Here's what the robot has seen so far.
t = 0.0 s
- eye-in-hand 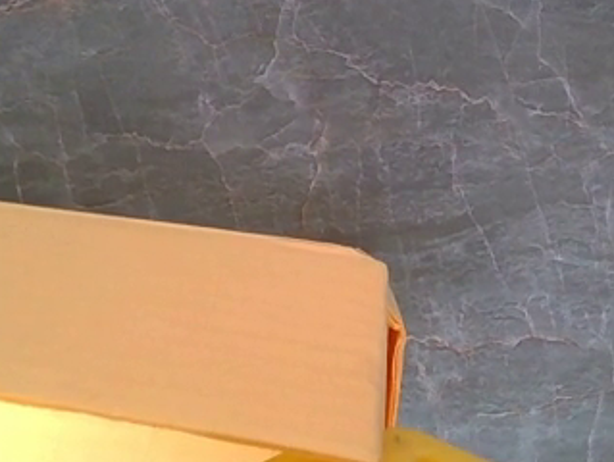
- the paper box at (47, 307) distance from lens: 0.10 m.
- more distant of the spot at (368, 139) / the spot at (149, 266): The spot at (368, 139).
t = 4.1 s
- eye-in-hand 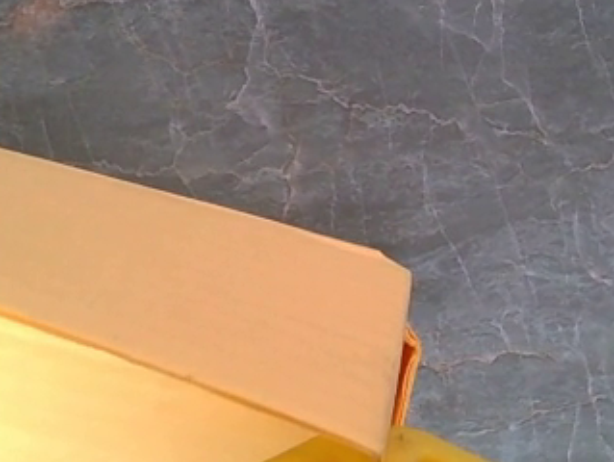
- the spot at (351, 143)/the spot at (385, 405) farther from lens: The spot at (351, 143).
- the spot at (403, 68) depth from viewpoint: 0.21 m.
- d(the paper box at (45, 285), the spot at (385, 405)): 0.04 m.
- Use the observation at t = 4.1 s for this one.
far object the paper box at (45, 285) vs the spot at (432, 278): The spot at (432, 278).
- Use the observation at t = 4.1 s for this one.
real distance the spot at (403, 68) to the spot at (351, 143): 0.03 m.
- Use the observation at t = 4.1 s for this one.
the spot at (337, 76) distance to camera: 0.21 m.
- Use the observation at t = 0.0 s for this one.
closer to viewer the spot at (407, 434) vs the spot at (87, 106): The spot at (407, 434).
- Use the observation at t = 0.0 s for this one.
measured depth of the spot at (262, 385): 0.09 m.
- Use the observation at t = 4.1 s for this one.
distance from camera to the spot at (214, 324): 0.09 m.
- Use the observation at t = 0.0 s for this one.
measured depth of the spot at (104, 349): 0.09 m.
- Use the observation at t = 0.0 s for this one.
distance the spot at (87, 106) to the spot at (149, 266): 0.13 m.
